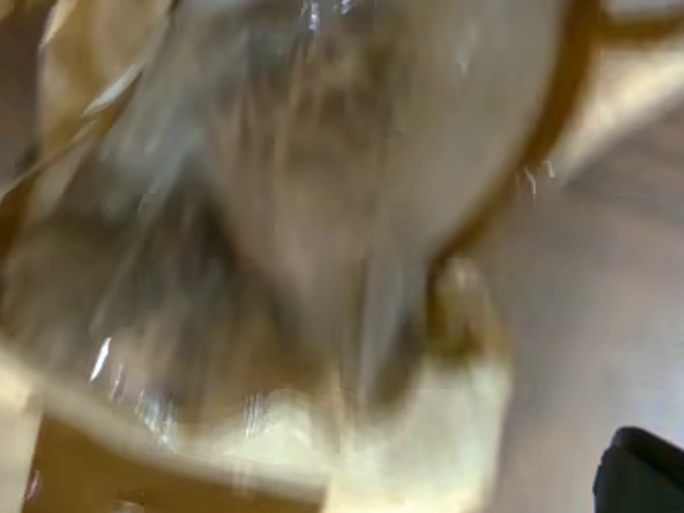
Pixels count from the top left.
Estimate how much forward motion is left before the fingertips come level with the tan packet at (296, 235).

The tan packet at (296, 235) is 1.9 inches ahead.

